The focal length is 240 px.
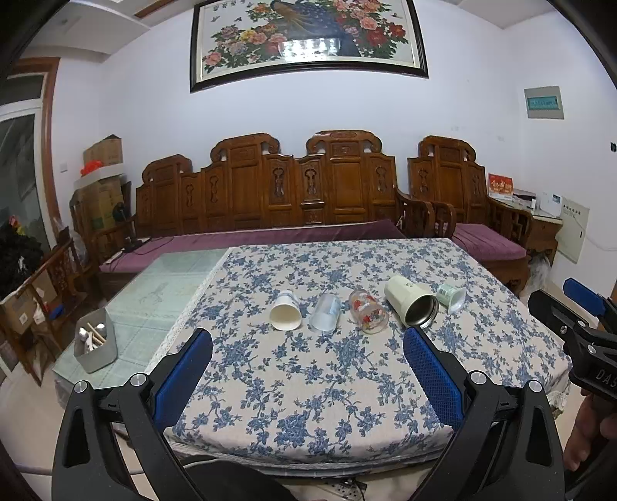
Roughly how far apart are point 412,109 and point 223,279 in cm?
168.8

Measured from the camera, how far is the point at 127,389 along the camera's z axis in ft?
0.19

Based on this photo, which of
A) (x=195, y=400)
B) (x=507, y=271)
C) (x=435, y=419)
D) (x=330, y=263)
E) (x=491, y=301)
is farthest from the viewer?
(x=507, y=271)

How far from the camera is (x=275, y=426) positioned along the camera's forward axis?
30.4 centimetres

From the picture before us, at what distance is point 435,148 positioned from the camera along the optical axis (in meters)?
1.42

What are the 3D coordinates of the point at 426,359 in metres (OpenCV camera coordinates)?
(0.051, 0.042, 0.088)

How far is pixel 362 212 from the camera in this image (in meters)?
1.57

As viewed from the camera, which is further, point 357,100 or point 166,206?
point 166,206

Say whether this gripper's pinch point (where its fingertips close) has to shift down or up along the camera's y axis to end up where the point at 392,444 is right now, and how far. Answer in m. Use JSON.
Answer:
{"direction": "down", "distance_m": 0.243}

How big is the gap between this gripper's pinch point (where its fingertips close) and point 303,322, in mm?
424

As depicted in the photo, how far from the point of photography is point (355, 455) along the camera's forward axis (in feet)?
0.87

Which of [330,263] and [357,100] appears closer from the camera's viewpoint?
[330,263]

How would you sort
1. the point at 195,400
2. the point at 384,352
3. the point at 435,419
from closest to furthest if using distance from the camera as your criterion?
the point at 435,419
the point at 195,400
the point at 384,352

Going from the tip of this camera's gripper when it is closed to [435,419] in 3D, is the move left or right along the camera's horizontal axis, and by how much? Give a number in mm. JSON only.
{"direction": "right", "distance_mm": 206}

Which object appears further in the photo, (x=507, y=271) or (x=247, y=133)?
(x=247, y=133)

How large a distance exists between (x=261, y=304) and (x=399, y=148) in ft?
4.92

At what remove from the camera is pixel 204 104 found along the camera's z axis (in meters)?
1.40

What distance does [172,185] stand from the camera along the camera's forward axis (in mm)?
1604

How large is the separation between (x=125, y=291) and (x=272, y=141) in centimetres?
131.9

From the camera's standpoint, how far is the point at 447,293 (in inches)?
20.36

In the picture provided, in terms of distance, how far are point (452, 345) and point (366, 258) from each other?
1.525ft

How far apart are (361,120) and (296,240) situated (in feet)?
3.23

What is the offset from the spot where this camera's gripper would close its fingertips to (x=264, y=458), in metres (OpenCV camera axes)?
(-0.068, 0.273, 0.140)

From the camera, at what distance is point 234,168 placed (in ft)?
5.12

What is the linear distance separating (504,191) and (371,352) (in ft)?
6.38

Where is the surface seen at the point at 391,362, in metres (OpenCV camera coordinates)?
(0.159, 0.194, 0.407)

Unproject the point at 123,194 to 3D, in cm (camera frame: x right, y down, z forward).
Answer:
(-170.6, -62.6, 162.8)
